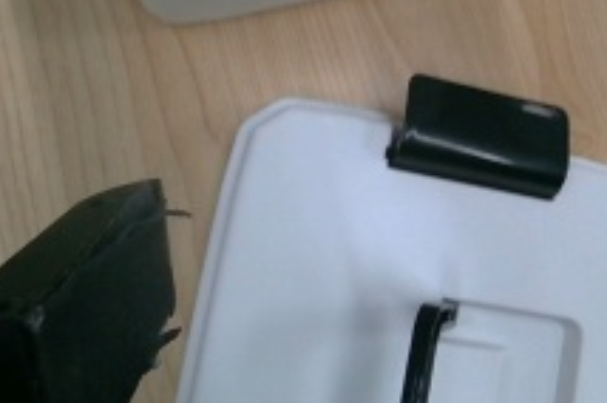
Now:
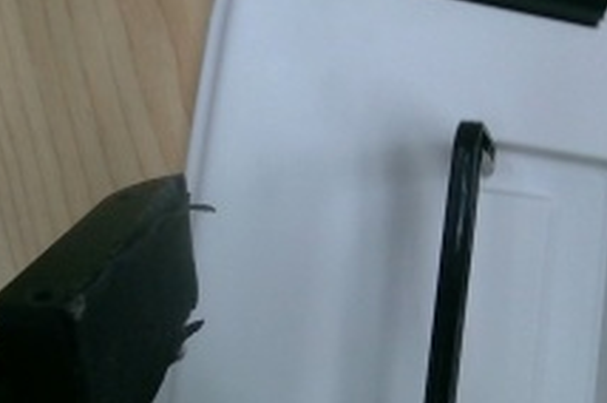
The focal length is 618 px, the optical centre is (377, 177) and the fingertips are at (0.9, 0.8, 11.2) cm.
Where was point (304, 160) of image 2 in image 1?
[291, 315]
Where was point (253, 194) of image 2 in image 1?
[245, 345]
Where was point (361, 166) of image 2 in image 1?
[339, 319]
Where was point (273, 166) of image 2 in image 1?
[264, 320]
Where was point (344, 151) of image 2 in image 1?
[325, 307]
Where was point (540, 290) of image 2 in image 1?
out of view
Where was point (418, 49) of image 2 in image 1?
[395, 219]
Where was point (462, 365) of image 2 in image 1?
out of view
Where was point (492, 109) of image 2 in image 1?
[455, 271]
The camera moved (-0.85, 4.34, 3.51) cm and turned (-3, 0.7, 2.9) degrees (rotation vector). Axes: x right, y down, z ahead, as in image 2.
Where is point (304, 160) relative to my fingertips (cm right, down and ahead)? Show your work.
Match in image 1: (291, 315)
Lens distortion: small
With the camera's turn undone = (291, 315) rotated by (3, -0.7, -2.9) degrees = (290, 286)
Shift in y = 286 − 160 = 126 px
Pixels from centre = 286 − 177 = 109 px
Depth = (focal length × move down − pixels from centre × move ahead) / shift = (618 × 4.34 − 109 × 3.51) / 126 = (2682.12 − 382.59) / 126 = 2299.53 / 126 = 18.3 cm
Right of the camera = (x − centre x) × depth / focal length = (304 − 377) × 18.3 / 618 = -2.2 cm
Down from the camera = (y − centre y) × depth / focal length = (160 − 177) × 18.3 / 618 = -0.5 cm
From the fingertips = (right, down, depth) − fingertips = (-2.2, -0.5, 18.3) − (0.9, 0.8, 11.2) = (-3.1, -1.3, 7.1) cm
Between the fingers? no
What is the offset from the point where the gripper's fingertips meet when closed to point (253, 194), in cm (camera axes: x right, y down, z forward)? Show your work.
Match in image 1: (245, 345)
Lens distortion: small
With the camera's turn undone = (245, 345) rotated by (3, -0.7, -2.9) degrees = (247, 318)
Shift in y = 318 − 194 = 124 px
Pixels from centre = 318 − 177 = 141 px
Depth = (focal length × move down − pixels from centre × move ahead) / shift = (618 × 4.34 − 141 × 3.51) / 124 = (2682.12 − 494.91) / 124 = 2187.21 / 124 = 17.6 cm
Right of the camera = (x − centre x) × depth / focal length = (253 − 377) × 17.6 / 618 = -3.5 cm
Down from the camera = (y − centre y) × depth / focal length = (194 − 177) × 17.6 / 618 = 0.5 cm
From the fingertips = (right, down, depth) − fingertips = (-3.5, 0.5, 17.6) − (0.9, 0.8, 11.2) = (-4.4, -0.3, 6.4) cm
Between the fingers? no
